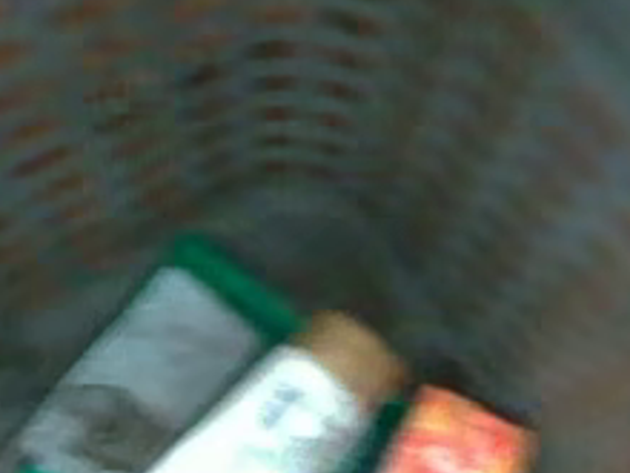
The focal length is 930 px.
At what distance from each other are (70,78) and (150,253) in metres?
0.153

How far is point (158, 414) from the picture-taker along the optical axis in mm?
447

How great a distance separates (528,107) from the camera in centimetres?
29.8

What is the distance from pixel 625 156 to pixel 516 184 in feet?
0.235

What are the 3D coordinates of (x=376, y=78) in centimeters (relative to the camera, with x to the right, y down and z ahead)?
(2.5, -6.4, 38.1)

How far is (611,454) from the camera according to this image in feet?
1.201

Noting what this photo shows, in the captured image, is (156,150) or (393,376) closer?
(156,150)

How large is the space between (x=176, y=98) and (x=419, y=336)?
0.571 ft

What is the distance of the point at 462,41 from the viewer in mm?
313

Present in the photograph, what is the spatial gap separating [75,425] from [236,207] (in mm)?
134

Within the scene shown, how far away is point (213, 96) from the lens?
0.392m

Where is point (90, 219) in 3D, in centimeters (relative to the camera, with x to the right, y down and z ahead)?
(-9.9, -0.7, 41.9)

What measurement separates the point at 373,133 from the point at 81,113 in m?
0.129

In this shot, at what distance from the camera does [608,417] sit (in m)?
0.361

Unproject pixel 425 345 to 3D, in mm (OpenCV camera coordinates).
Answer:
(56, 55, 465)

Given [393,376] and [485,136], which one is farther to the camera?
[393,376]

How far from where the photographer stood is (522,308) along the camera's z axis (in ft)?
1.250

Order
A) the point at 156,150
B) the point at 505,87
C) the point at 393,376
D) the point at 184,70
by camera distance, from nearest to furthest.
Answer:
the point at 505,87
the point at 184,70
the point at 156,150
the point at 393,376

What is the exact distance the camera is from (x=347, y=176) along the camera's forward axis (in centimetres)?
46.8

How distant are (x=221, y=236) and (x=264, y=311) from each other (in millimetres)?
47

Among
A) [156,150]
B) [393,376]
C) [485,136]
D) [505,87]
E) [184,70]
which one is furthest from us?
[393,376]

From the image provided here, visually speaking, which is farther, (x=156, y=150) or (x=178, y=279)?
(x=178, y=279)

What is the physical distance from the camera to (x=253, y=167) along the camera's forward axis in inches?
18.24
